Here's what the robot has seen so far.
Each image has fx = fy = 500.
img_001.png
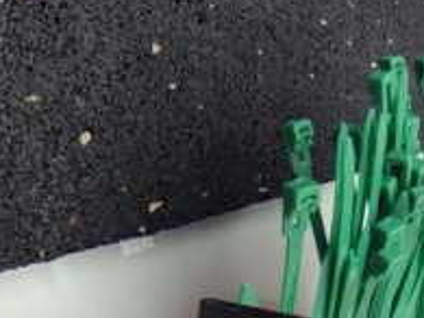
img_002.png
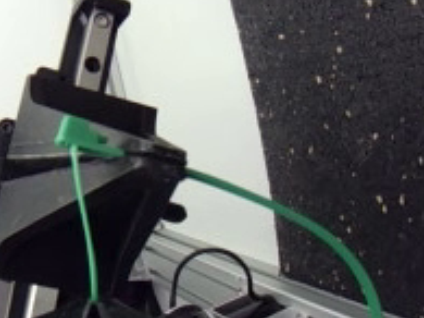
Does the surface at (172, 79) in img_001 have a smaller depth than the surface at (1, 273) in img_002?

No

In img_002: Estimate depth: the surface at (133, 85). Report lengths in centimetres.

75.1cm

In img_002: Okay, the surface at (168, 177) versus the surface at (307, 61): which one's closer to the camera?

The surface at (168, 177)

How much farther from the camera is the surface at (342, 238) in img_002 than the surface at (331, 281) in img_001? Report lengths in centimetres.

29.2cm

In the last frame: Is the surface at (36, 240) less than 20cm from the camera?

Yes

